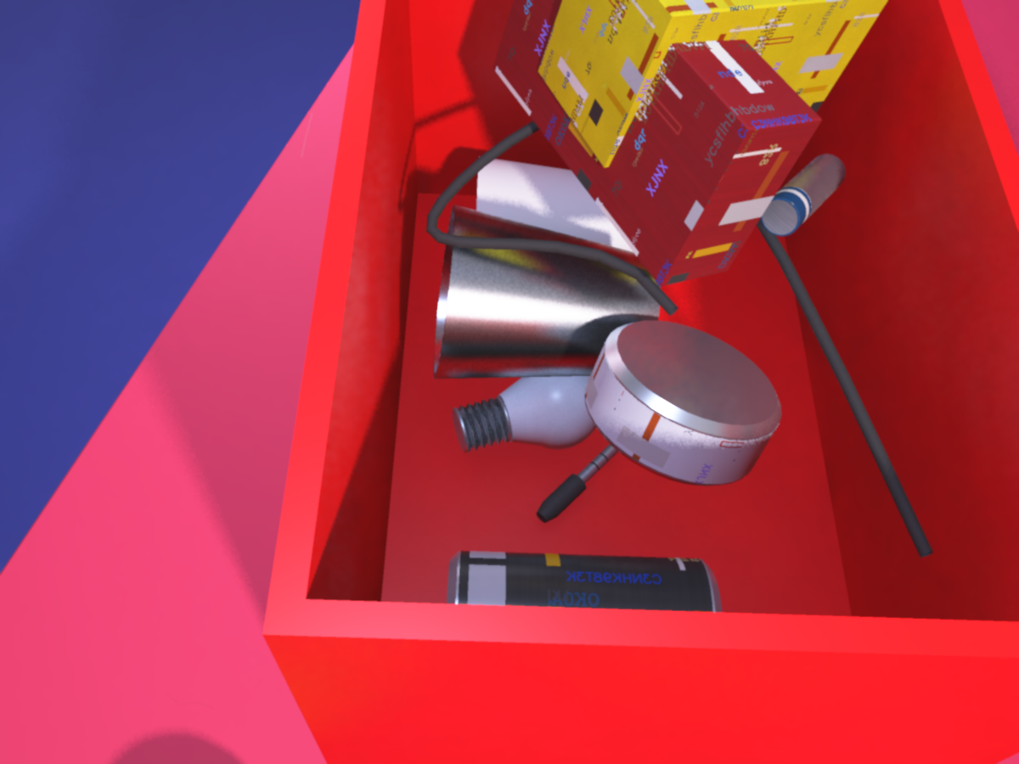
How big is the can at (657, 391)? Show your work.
Physical size ≈ 8.1 cm
Edge pixels: (597, 361), (765, 445)
Size in the image = sqrt((765 - 597)^2 + (445 - 361)^2) = 188 px
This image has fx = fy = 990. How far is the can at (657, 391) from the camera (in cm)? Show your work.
Depth = focal length * physical size / size in the image = 990 * 8.1 / 188 = 42.7 cm
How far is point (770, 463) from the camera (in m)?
0.553
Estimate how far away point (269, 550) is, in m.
0.515
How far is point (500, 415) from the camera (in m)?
0.523
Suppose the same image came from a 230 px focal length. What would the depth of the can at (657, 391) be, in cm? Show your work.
Depth = focal length * physical size / size in the image = 230 * 8.1 / 188 = 9.9 cm
